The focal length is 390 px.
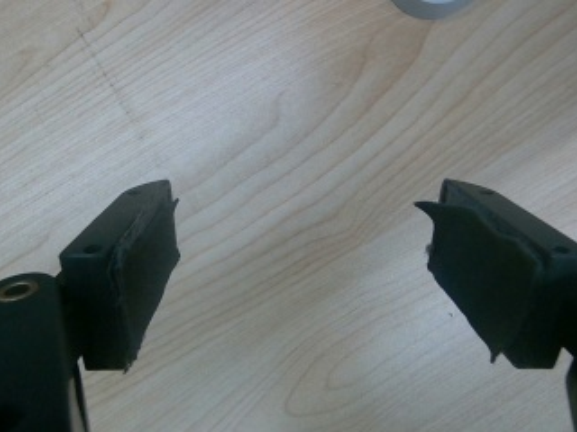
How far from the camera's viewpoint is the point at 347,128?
19.3cm

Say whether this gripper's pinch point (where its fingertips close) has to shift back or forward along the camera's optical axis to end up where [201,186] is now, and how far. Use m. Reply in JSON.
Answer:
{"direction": "forward", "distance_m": 0.083}

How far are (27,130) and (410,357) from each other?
0.22 meters

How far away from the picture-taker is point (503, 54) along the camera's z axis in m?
0.20

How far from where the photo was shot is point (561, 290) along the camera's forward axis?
7.4 cm

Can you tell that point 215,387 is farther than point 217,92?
No

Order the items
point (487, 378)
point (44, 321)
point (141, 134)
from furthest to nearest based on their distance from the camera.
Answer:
point (141, 134) → point (487, 378) → point (44, 321)

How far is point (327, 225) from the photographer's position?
186mm

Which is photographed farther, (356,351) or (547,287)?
(356,351)

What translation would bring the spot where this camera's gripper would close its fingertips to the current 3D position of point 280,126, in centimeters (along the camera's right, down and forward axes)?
(-0.6, -4.0, 8.6)

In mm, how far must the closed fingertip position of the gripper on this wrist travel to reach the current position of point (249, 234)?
82

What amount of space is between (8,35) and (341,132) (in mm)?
186

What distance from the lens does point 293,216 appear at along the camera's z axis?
0.614 ft

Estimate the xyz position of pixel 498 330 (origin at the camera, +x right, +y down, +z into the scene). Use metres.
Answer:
(0.045, 0.024, 0.084)

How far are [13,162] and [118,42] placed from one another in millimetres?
82

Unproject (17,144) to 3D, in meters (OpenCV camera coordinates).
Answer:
(-0.139, -0.037, 0.196)

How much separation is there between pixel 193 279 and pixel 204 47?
0.12 meters

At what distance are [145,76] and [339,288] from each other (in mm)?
145

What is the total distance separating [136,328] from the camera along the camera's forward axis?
8.1 cm

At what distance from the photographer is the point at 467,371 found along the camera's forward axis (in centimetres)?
17.6

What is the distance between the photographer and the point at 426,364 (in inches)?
6.94

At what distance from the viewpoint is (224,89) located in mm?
198

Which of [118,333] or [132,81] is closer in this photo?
[118,333]

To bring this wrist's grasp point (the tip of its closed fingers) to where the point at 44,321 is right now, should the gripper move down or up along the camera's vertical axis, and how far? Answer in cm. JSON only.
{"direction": "down", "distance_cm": 2.2}

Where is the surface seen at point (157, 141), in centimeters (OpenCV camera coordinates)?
(-6.6, -3.8, 19.4)

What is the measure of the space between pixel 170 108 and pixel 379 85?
0.347 feet

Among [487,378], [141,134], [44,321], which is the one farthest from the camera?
[141,134]
